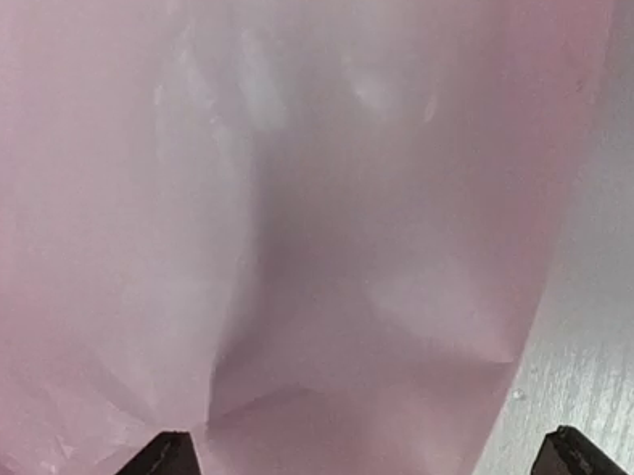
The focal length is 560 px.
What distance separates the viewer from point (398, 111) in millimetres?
133

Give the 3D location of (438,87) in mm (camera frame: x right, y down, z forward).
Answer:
(29, -36, 129)

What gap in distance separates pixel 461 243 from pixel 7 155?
0.14 metres

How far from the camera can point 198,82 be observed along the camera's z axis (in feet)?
0.47

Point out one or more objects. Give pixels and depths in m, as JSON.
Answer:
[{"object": "paper", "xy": [279, 150], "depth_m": 0.143}]

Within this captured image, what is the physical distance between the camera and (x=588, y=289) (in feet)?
0.41

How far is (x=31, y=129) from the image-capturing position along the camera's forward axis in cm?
15.3

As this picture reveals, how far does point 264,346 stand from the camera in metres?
0.16

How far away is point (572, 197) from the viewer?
0.411ft

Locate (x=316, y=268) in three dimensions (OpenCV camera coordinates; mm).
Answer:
(0, 8, 151)

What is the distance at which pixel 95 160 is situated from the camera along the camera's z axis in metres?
0.15

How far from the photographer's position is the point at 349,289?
150 mm

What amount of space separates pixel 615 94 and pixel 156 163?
121 millimetres

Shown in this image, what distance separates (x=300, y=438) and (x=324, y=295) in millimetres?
51

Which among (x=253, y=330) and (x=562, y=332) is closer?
(x=562, y=332)

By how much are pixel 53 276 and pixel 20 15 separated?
0.268 ft

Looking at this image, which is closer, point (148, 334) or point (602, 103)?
point (602, 103)

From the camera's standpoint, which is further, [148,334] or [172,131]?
[148,334]
